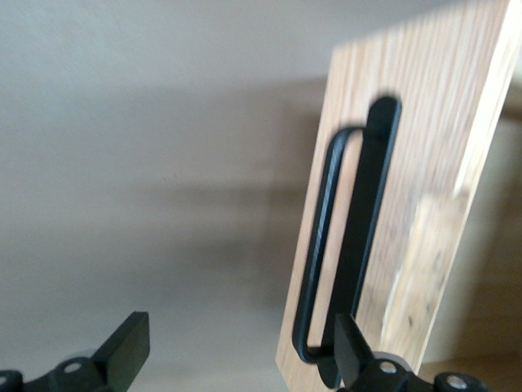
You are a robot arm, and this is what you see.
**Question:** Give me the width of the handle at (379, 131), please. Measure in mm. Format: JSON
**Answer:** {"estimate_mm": 36}

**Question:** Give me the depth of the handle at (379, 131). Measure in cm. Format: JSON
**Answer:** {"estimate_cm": 18.7}

